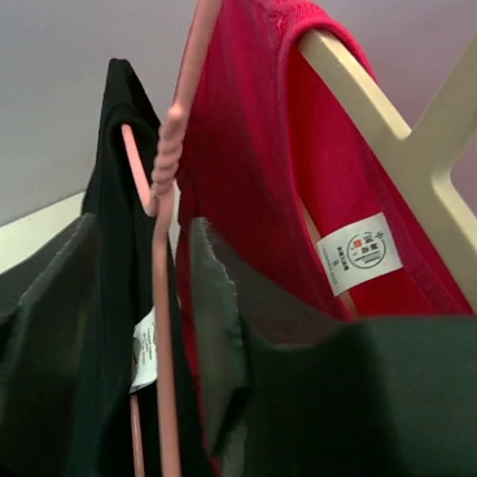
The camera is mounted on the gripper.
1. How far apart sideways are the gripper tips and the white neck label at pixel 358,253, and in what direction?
right 3 inches
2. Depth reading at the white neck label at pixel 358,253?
8 inches
